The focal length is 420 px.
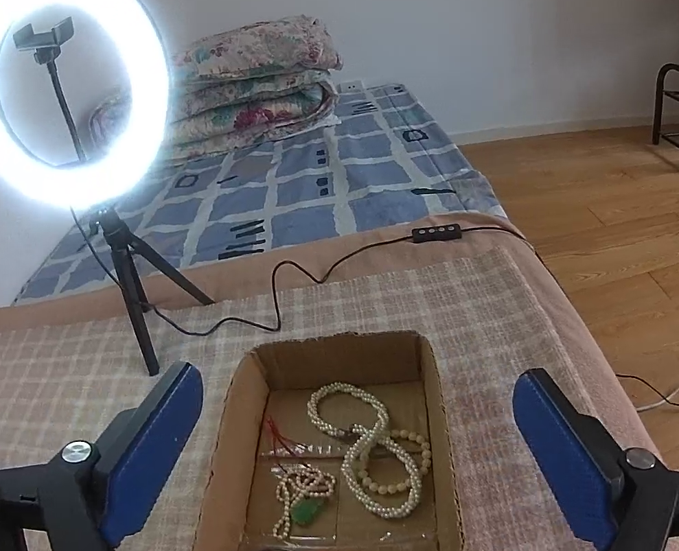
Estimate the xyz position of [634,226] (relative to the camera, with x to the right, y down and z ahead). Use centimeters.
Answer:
(86.3, -13.2, 101.7)

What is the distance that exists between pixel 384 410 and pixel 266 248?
39.9cm

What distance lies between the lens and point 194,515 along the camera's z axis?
317 mm

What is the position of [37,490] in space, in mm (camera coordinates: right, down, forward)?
(-59, 43, 59)

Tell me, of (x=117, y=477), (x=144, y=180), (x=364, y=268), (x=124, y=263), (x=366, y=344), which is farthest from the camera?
(x=144, y=180)

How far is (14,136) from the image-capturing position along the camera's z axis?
14.15 inches

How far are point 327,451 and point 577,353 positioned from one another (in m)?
0.268

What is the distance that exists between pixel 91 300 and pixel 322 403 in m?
0.466

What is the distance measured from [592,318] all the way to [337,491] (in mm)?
744

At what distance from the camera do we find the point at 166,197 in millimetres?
955

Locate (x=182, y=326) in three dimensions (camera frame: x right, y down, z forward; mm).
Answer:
(-208, 69, 533)

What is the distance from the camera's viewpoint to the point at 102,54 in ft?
3.787

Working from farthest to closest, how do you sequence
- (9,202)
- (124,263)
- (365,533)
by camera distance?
(9,202), (124,263), (365,533)

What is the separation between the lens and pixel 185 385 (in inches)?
4.15

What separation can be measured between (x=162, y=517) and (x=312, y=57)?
101.4 cm

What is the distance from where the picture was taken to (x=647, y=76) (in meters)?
1.414

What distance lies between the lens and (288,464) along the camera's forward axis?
34.5 cm

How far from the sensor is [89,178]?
384mm

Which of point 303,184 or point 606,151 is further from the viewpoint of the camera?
point 606,151

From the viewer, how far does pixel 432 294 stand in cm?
49.7

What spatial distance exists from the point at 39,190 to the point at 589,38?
6.274 feet

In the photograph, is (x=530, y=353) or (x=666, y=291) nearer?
(x=530, y=353)

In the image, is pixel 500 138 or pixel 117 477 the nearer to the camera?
pixel 117 477
